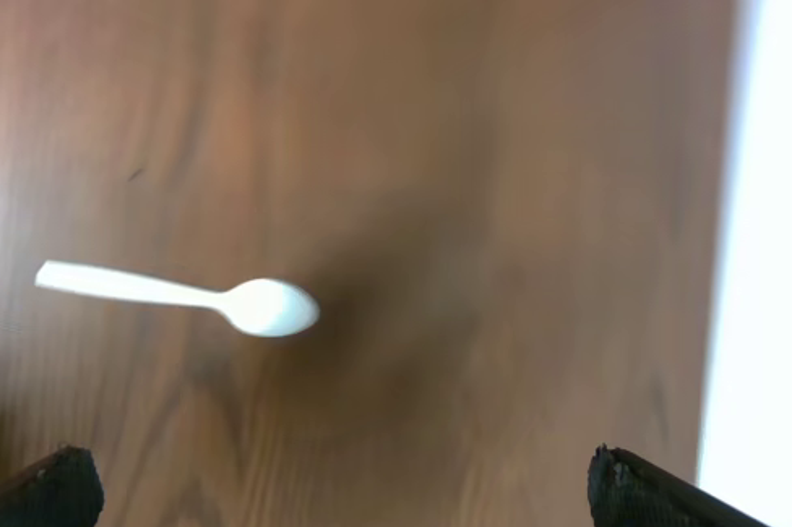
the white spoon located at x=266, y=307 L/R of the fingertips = left
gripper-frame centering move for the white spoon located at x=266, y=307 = left by 4.7 cm, down by 8.9 cm
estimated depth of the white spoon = 34.8 cm
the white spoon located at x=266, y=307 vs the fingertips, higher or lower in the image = higher
